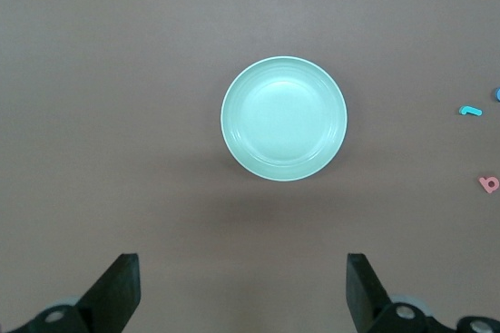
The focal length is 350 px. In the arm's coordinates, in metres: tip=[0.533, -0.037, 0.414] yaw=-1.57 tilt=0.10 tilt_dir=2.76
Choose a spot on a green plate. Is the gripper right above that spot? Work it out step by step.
Green plate: pixel (283, 118)
Spot straight below the gripper: (268, 121)
Error right in the picture ≈ 0.024 m
Error up in the picture ≈ 0.005 m
Picture right, in the arm's axes = (cos(yaw), sin(yaw)) = (cos(-1.57), sin(-1.57)) = (0.001, -1.000)
Picture up, in the arm's axes = (-sin(yaw), cos(yaw)) = (1.000, 0.001)
Move = error right × picture right + error up × picture up = 0.024 × (0.001, -1.000) + 0.005 × (1.000, 0.001) = (0.005, -0.024) m
New position = tip + move = (0.533, -0.037) + (0.005, -0.024) = (0.538, -0.061) m
Distance to move = √(0.005² + (-0.024)²) = 0.025 m
Lined up (within 0.02 m)? 0.025 ≥ 0.02, so no
